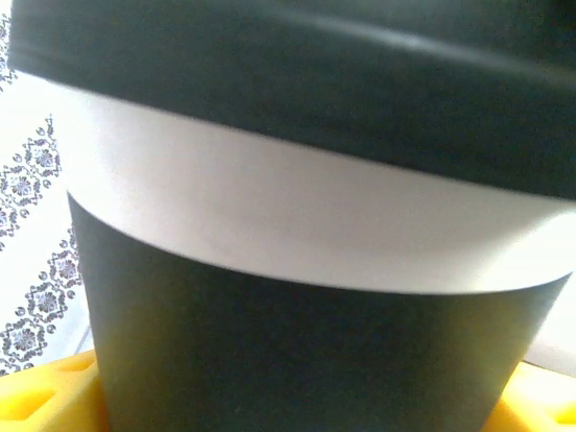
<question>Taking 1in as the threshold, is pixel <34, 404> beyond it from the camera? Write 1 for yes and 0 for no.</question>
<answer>1</answer>
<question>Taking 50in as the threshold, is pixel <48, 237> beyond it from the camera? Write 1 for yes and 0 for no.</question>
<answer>0</answer>
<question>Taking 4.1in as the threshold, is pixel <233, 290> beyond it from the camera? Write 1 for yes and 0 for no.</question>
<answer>0</answer>
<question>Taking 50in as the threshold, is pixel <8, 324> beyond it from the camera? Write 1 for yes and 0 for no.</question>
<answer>0</answer>
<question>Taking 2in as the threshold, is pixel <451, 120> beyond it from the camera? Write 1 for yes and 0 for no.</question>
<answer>0</answer>
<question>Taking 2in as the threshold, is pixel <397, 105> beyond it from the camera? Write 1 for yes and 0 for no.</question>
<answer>0</answer>
